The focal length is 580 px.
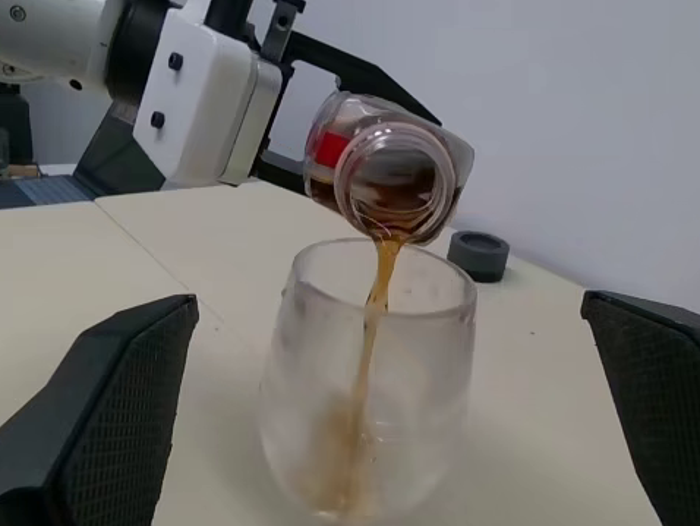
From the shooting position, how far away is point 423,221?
0.658 ft

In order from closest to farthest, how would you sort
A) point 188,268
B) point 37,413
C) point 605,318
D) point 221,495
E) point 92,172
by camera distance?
point 37,413 → point 605,318 → point 221,495 → point 188,268 → point 92,172

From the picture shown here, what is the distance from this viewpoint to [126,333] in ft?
0.247

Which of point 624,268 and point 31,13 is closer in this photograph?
point 31,13

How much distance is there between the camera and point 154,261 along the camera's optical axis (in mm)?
567

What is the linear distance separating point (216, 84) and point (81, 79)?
3.20 inches

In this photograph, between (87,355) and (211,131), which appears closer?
(87,355)

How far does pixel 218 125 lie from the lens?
7.54 inches

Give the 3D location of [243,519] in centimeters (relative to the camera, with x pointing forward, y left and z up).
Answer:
(29.6, 5.5, -13.3)

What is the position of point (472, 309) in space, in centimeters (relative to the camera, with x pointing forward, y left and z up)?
(20.0, -4.2, -1.6)

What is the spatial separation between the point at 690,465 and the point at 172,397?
0.238 feet

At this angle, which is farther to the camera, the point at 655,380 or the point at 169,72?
the point at 169,72

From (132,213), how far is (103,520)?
677 mm

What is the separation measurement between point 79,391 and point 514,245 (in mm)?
701

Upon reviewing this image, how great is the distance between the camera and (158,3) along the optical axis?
0.751ft

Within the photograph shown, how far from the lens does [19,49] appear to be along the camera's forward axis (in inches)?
8.70

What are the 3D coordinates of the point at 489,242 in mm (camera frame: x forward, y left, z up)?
(652, -157, 23)

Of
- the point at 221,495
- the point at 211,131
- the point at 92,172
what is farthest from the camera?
the point at 92,172

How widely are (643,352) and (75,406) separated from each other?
78 mm

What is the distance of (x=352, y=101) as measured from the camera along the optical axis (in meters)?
0.211

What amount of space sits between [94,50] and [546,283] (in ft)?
1.798

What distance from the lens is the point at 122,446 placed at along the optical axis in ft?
0.228

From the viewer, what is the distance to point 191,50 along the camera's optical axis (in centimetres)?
18.9
